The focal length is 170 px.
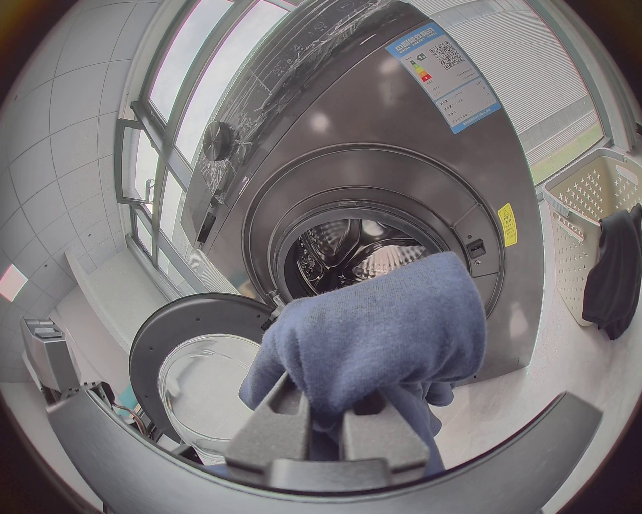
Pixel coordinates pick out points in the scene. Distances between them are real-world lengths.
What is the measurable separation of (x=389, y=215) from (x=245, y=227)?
0.771 feet

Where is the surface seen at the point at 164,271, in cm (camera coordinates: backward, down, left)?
(-282.7, 31.9, 328.6)

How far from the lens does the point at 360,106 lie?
0.455ft

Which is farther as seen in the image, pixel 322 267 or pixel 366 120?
pixel 322 267

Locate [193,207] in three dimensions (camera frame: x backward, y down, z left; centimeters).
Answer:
(-30.6, -10.4, 26.8)

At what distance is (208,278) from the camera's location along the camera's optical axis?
6.721 ft

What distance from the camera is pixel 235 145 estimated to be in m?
0.20

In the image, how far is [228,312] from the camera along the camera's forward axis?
1.067ft

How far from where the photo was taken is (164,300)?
2712 mm

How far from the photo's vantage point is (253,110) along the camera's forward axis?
0.541 ft

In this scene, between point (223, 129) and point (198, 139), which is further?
point (198, 139)

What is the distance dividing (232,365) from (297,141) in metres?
0.38

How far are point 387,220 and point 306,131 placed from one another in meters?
0.14

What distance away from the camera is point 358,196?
0.667 feet

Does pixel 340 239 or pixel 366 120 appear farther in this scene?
pixel 340 239

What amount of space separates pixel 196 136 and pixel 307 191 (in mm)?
1565

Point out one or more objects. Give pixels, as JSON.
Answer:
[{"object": "dark garment", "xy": [613, 274]}]

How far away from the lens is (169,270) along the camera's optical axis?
102.08 inches
